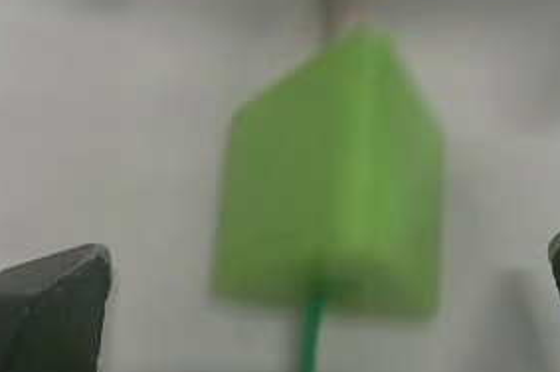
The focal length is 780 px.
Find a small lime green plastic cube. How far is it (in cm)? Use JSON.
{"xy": [337, 183], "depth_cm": 9.5}
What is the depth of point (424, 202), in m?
0.11
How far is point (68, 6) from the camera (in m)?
0.13
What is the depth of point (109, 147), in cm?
12.0
